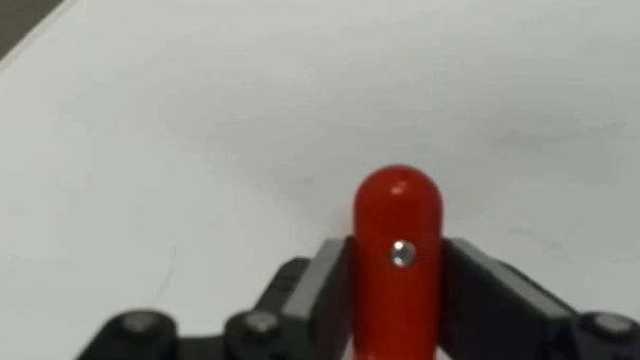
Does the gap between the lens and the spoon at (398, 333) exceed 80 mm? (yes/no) yes
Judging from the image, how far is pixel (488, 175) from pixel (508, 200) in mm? 7 mm
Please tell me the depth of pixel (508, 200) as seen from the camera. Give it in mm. 188 mm
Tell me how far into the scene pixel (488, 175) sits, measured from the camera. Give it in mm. 188 mm
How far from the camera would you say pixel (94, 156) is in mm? 189 mm
